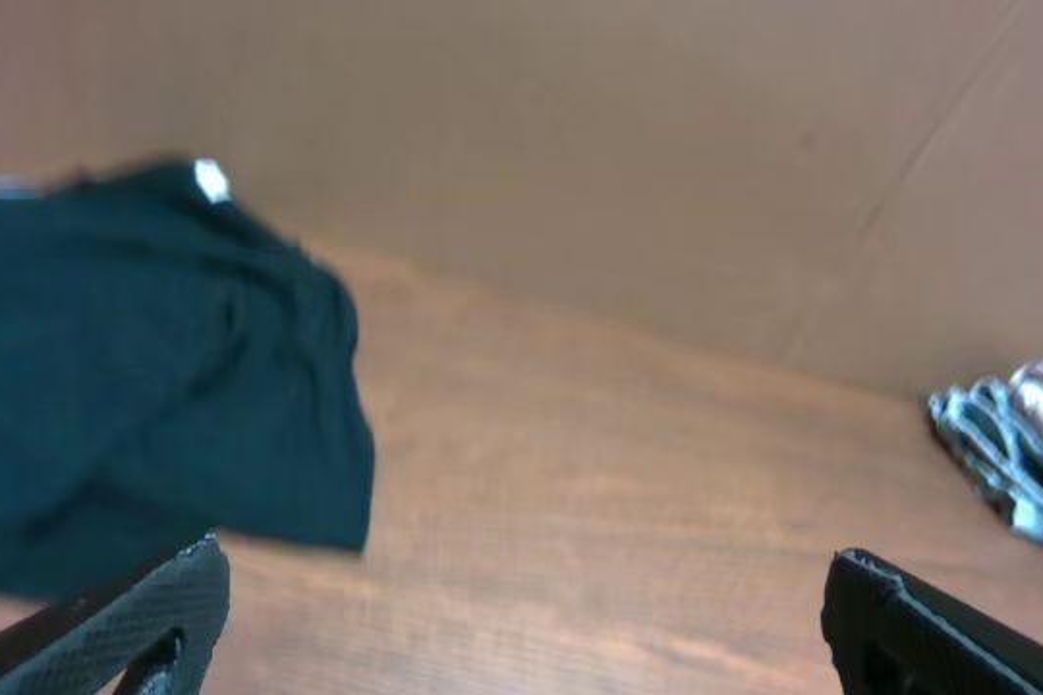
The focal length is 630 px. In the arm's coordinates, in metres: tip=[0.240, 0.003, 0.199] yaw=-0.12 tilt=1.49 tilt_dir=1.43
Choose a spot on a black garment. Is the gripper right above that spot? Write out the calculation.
Black garment: pixel (136, 412)
Where the gripper would land: below the image
Offset right in the image ≈ -0.168 m
Offset up in the image ≈ 0.207 m
Image right, in the arm's axes = (cos(yaw), sin(yaw)) = (cos(-0.12), sin(-0.12)) = (0.993, -0.120)
Image up, in the arm's axes = (-sin(yaw), cos(yaw)) = (0.120, 0.993)
Move = offset right × image right + offset up × image up = -0.168 × (0.993, -0.120) + 0.207 × (0.120, 0.993) = (-0.142, 0.226) m
Target = tip + move = (0.240, 0.003) + (-0.142, 0.226) = (0.098, 0.229) m
Length of the move = √((-0.142)² + 0.226²) = 0.267 m
Lined up (within 0.02 m)? 0.267 ≥ 0.02, so no
